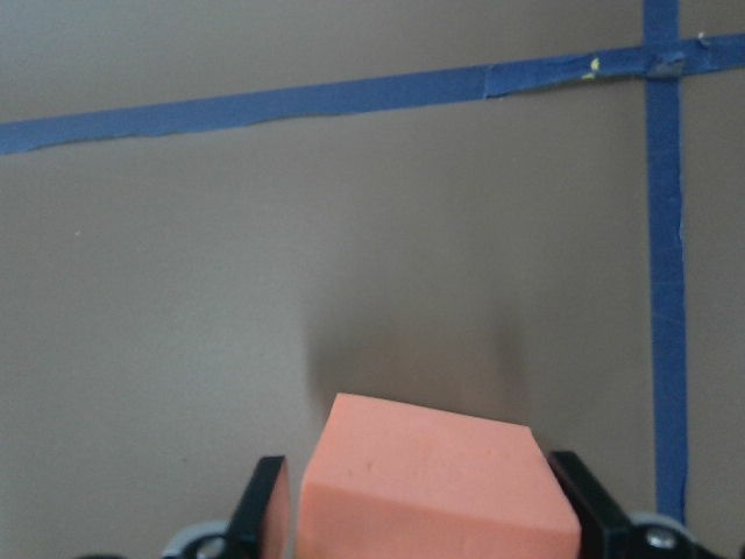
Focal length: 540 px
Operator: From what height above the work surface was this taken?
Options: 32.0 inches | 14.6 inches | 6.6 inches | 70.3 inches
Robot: 6.6 inches
